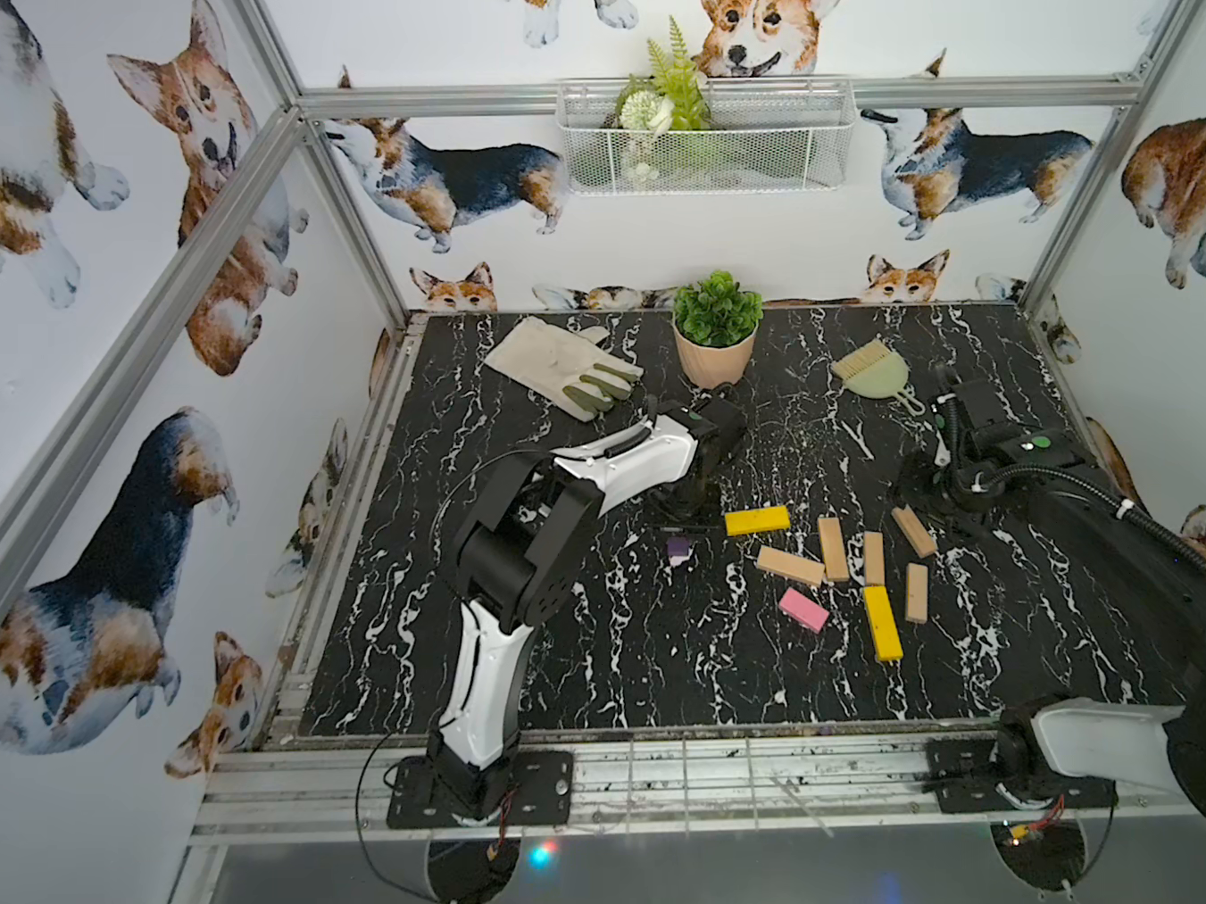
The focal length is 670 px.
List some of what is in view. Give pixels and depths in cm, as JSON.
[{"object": "tilted wooden block", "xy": [810, 569], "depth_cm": 91.3}, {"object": "pink block", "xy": [800, 609], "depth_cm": 87.6}, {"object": "short yellow block", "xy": [749, 521], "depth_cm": 95.7}, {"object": "small wooden block", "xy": [873, 543], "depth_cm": 93.5}, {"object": "lower right wooden block", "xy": [919, 575], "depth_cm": 90.8}, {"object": "upright wooden block", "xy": [835, 555], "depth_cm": 92.3}]
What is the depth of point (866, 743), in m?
0.794
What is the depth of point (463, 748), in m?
0.629
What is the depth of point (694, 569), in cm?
92.3
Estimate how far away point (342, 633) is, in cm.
87.1
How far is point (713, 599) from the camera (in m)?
0.894
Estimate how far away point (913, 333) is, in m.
1.217
